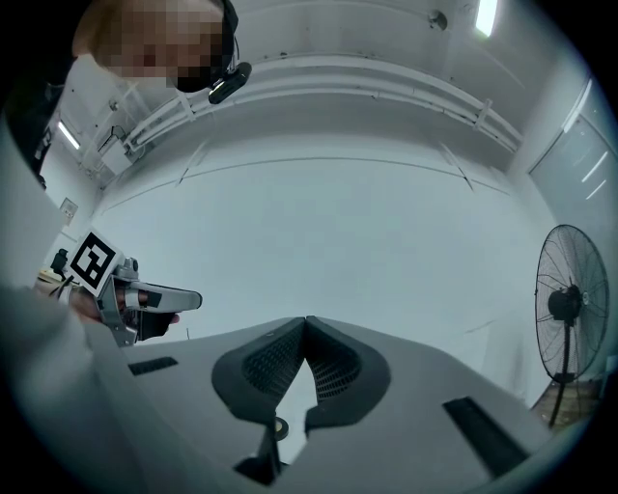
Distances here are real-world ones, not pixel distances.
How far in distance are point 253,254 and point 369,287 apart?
54.4 centimetres

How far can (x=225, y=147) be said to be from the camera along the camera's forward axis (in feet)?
3.90

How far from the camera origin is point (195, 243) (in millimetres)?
729

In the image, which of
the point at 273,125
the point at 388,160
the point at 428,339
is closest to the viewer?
the point at 428,339

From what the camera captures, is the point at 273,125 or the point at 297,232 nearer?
the point at 297,232

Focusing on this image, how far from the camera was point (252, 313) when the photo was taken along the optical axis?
55.8cm

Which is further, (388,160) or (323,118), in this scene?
(323,118)

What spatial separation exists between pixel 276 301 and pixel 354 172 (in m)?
0.88

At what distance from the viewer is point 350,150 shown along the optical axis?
38.25 inches

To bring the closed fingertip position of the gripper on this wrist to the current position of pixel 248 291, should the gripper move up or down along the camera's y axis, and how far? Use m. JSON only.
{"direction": "down", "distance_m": 0.155}

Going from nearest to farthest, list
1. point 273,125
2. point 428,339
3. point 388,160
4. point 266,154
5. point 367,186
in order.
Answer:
point 428,339 → point 367,186 → point 388,160 → point 266,154 → point 273,125

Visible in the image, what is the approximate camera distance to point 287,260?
0.65 metres

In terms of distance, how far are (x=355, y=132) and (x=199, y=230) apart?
4.941 feet

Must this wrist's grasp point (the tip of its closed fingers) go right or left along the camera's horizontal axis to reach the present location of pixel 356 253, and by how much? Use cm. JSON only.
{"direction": "right", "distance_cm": 22.7}

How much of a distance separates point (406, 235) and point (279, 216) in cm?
66.0

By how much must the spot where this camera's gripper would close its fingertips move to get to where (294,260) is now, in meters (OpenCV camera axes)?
(-0.055, 0.016, 0.538)

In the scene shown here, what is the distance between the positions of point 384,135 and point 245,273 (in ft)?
5.33

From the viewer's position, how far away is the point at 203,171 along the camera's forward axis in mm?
1044

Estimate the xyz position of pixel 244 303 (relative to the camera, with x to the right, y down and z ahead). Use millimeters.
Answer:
(-273, 255, 576)

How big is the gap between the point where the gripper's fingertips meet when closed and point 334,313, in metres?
0.49

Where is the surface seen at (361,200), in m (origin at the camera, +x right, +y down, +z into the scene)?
(0.298, -0.248, 0.762)

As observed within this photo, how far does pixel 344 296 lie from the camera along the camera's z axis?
0.56 metres

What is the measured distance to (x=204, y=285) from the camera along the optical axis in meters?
0.62

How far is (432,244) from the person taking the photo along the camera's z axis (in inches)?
24.37

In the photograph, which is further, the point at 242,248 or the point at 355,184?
the point at 355,184

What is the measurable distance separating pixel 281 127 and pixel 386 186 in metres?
1.22

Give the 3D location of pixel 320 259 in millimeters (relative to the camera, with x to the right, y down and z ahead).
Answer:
(54, 64, 638)
